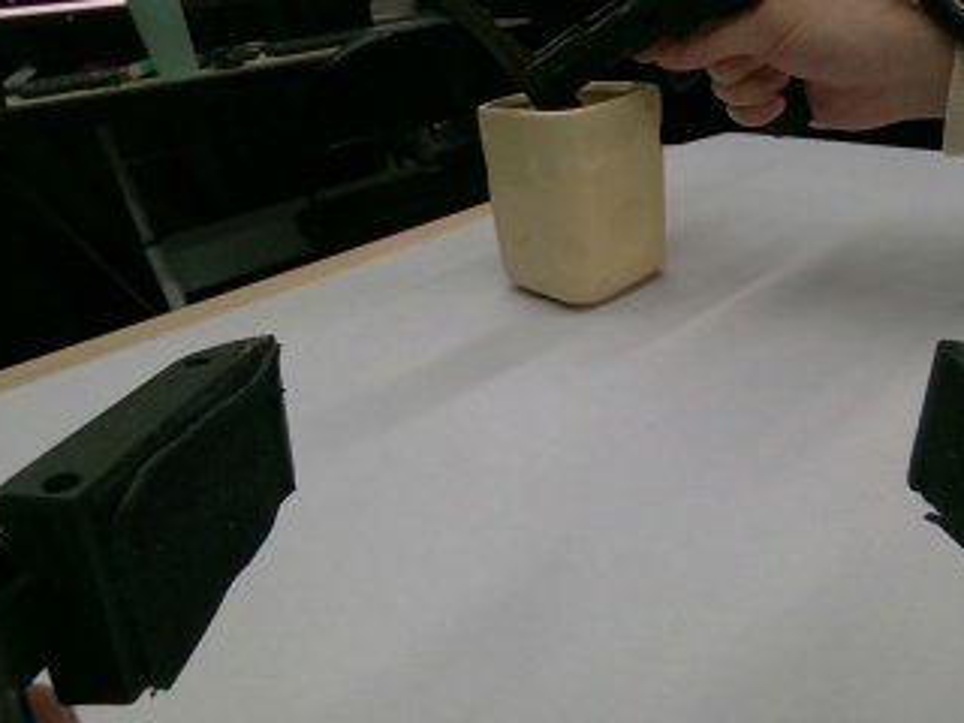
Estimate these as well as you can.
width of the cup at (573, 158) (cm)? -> Approximately 9.7 centimeters.
